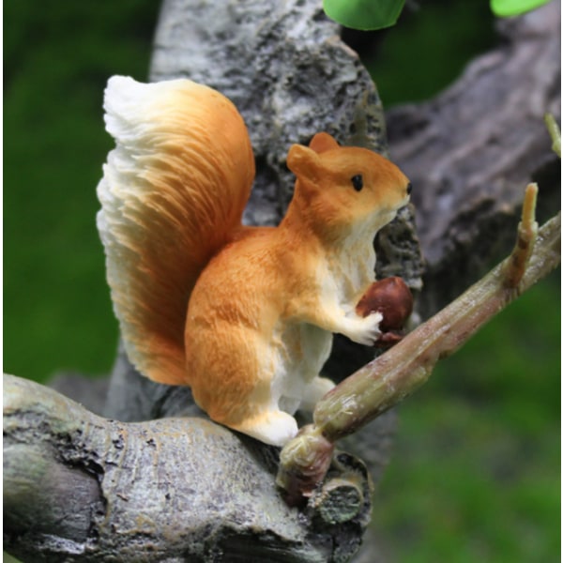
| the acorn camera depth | 0.32 meters. |
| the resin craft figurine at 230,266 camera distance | 0.34 meters. |
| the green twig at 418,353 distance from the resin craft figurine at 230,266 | 0.05 meters. |
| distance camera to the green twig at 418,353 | 0.31 meters. |
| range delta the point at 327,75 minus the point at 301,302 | 0.05 meters. |
